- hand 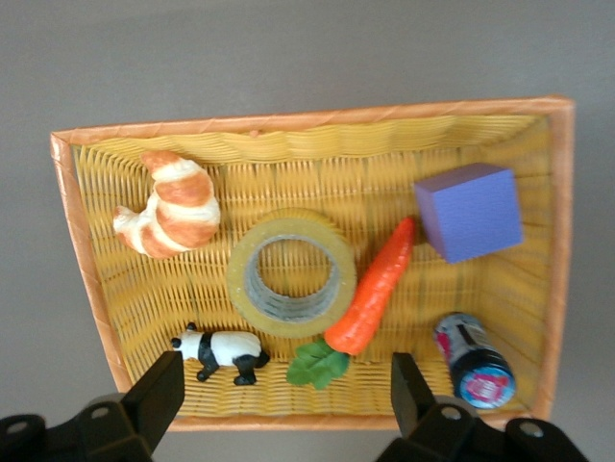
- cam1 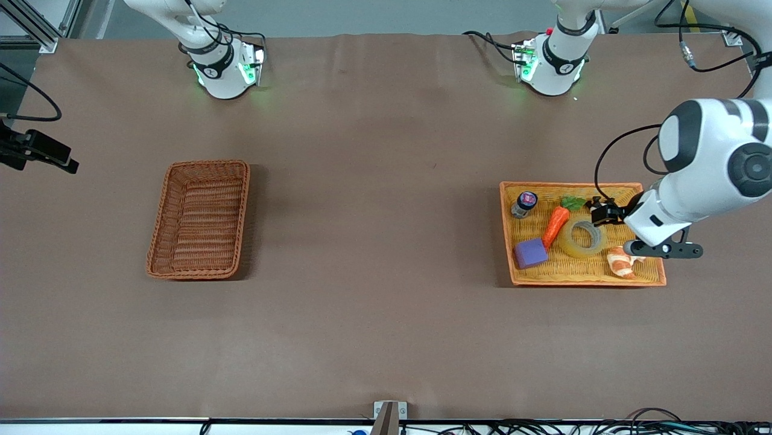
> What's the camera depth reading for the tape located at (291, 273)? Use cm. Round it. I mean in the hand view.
Roughly 37 cm.
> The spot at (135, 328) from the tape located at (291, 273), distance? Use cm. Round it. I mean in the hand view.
approx 16 cm
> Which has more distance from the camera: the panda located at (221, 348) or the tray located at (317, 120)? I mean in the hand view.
I'd go with the panda.
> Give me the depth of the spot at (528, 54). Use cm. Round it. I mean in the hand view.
It's about 31 cm away.
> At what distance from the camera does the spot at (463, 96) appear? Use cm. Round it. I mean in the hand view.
That's 32 cm.
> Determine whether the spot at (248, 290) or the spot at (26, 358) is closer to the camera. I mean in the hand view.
The spot at (248, 290) is the nearer one.
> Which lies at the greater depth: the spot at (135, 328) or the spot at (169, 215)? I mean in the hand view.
the spot at (135, 328)
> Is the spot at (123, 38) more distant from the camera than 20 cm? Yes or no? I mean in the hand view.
Yes.
